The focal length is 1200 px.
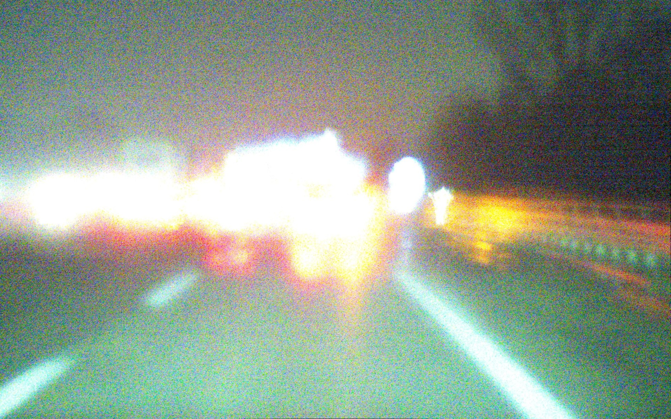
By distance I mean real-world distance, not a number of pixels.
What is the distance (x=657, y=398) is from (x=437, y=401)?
1706 mm

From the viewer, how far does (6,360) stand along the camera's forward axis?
10.8 metres

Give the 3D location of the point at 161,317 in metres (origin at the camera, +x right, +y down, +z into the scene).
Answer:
(-2.05, 1.33, 14.30)

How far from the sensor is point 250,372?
10.1 metres

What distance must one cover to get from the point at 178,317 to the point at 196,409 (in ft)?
19.3

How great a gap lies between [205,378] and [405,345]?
3.03m

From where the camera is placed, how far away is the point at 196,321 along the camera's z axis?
1418 centimetres

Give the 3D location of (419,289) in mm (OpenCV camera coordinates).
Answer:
(1380, 1340, 19072)

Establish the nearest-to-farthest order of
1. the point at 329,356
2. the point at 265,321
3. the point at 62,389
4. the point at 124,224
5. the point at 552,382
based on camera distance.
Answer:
1. the point at 62,389
2. the point at 552,382
3. the point at 329,356
4. the point at 265,321
5. the point at 124,224

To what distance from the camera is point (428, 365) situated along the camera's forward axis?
1077 centimetres

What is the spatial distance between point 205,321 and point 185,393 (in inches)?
197

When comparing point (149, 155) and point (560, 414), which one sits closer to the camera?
point (560, 414)

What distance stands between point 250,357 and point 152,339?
1.67 metres

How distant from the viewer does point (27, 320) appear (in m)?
14.0

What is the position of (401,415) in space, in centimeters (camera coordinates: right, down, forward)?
(47, 146, 838)

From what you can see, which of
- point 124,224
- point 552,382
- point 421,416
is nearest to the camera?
point 421,416

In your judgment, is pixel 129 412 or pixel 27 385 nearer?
pixel 129 412

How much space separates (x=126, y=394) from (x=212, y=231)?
1681 inches

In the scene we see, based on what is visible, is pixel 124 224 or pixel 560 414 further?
pixel 124 224

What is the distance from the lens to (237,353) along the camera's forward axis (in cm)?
1132

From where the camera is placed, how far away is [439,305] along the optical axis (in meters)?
16.5

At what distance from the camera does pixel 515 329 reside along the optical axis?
13567 mm

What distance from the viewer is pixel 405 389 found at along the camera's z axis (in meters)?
9.42
